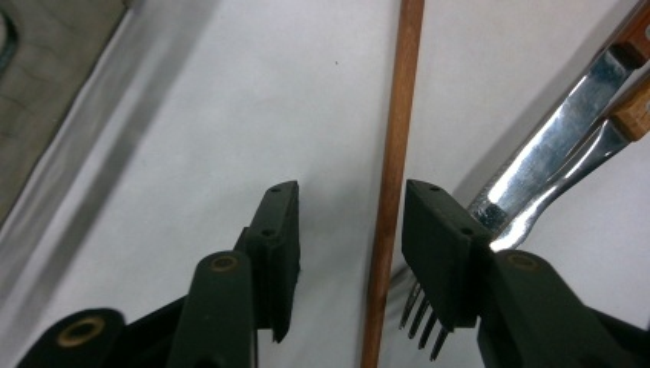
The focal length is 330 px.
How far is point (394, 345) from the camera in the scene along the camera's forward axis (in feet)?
0.407

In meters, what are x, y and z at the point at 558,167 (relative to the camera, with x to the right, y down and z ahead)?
(0.083, -0.006, 0.117)

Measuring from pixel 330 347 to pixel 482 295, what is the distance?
70mm

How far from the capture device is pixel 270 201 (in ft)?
0.287

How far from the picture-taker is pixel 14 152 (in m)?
0.097

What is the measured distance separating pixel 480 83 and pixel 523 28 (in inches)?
1.04

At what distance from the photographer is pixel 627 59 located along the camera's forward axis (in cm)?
11.6

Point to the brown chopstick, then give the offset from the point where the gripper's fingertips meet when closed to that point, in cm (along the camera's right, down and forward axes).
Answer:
[393,177], offset (1.5, -1.0, 0.6)

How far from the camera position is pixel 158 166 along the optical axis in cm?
11.6

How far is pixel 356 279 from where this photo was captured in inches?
4.81

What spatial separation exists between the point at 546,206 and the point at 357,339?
84 mm

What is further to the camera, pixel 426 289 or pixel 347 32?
pixel 347 32

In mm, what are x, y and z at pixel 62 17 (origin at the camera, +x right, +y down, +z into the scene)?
(-71, -45, 89)

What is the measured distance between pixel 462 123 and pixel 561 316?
0.083m

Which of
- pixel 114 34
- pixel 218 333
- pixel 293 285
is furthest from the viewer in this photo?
pixel 114 34

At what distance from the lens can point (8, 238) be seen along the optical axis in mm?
112

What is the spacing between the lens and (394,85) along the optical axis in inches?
4.67

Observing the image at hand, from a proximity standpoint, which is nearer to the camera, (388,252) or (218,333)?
(218,333)
